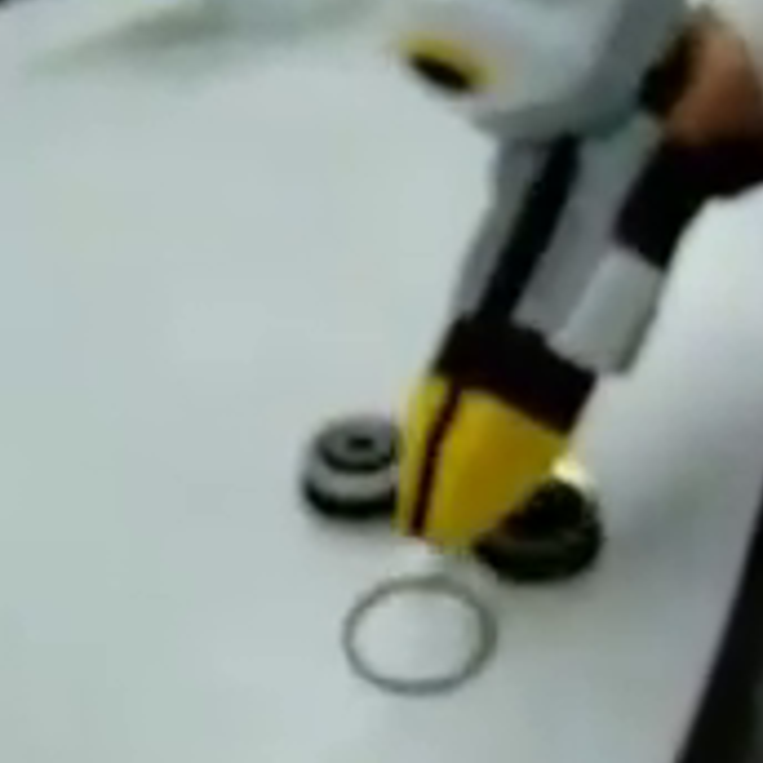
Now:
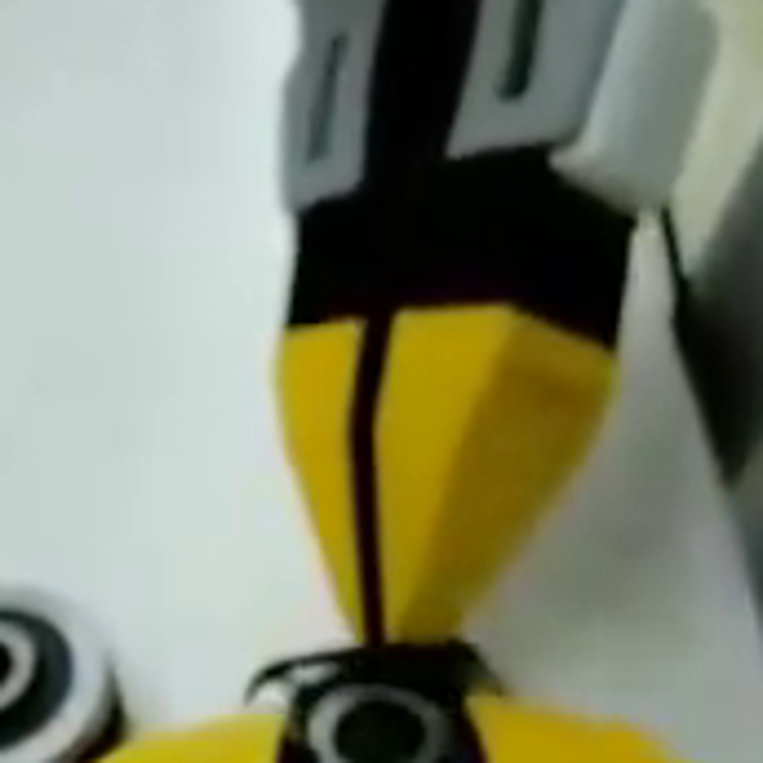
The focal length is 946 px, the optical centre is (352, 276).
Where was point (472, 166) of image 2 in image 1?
moved
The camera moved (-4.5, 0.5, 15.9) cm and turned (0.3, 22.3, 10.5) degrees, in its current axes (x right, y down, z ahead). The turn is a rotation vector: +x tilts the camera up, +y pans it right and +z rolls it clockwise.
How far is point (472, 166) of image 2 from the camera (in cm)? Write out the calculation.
Same point in image 1: it moved, so can't triangulate
Depth ≈ 12.9 cm
